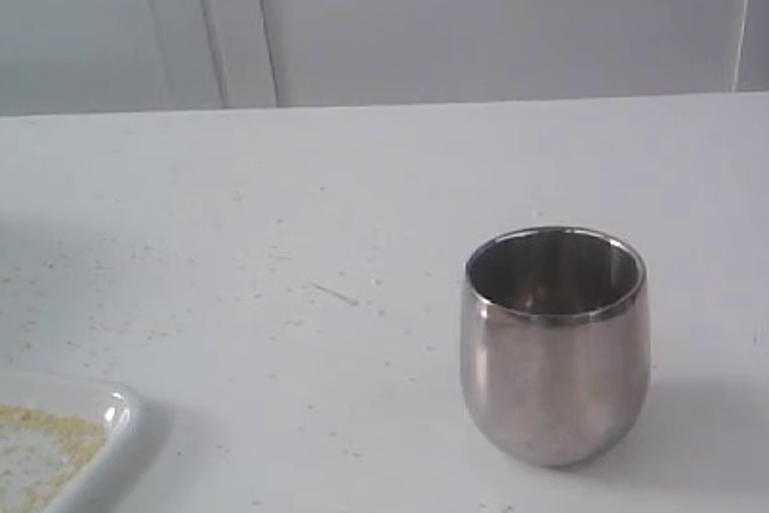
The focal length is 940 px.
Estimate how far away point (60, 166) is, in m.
0.598
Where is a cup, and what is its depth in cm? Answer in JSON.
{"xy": [556, 349], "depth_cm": 32.2}
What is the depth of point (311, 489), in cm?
35.2
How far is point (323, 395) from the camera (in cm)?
39.8
